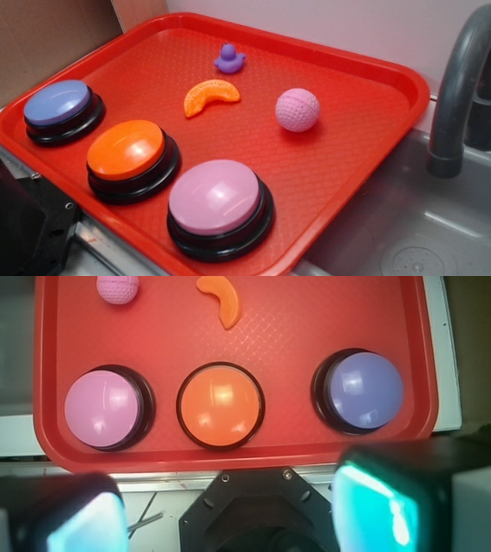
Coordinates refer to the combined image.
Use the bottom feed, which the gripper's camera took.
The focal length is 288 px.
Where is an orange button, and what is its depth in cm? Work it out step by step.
Position in the image: (221, 405)
Edge pixels: (176, 405), (263, 405)
Size in pixels = 263 − 176 = 87 px
Real size ≈ 8.0 cm
Depth = focal length × real size / size in pixels = 288 × 8.0 / 87 = 26.5 cm
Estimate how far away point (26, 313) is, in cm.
30.6
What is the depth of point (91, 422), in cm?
25.6
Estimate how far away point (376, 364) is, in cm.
26.2
